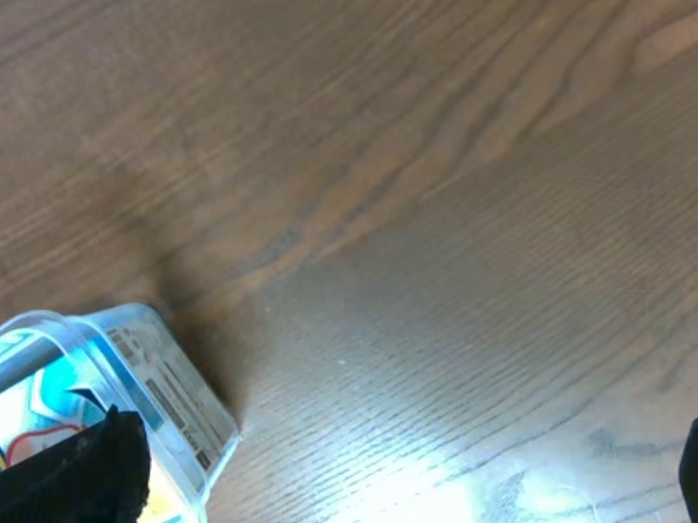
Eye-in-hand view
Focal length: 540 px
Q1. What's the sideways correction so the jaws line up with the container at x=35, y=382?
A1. 21.5 centimetres left, roughly.

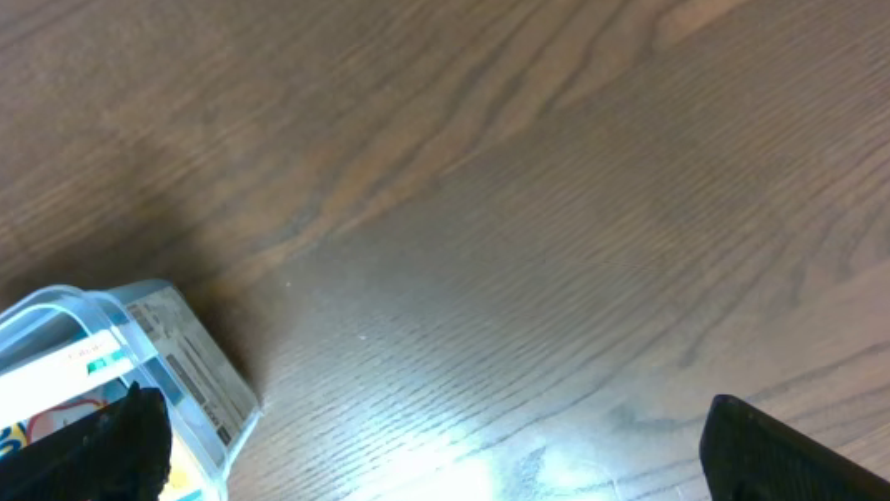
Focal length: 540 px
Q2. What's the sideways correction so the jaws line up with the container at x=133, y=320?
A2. 15.1 centimetres left, roughly.

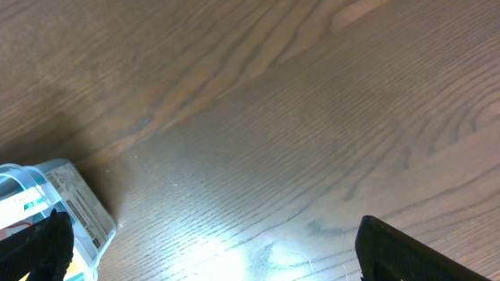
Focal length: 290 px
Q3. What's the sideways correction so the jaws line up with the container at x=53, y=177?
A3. 15.3 centimetres left, roughly.

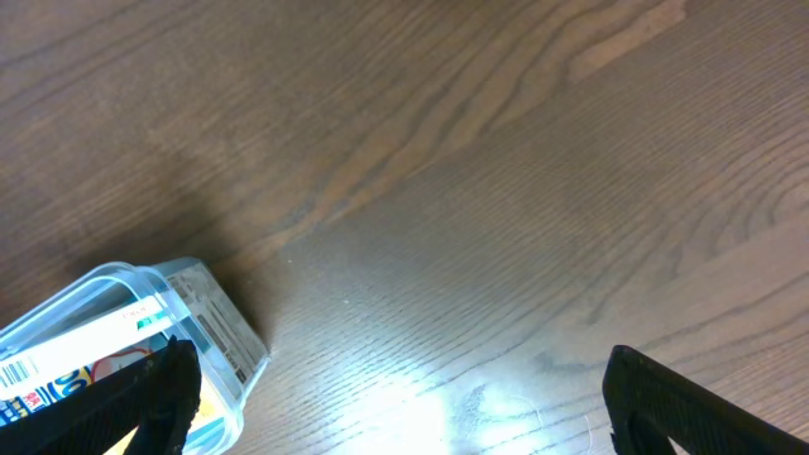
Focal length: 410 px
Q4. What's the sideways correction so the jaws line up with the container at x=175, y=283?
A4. 15.4 centimetres left, roughly.

